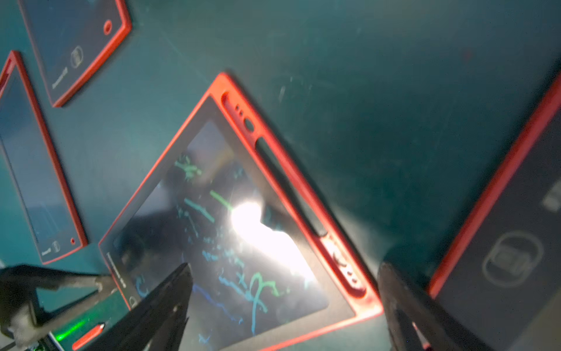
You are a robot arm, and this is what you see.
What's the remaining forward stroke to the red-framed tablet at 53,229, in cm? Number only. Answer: 12.4
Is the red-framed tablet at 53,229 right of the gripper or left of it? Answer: left
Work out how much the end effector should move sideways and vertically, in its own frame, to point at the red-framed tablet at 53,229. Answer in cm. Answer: 29.2 left and 8.9 down
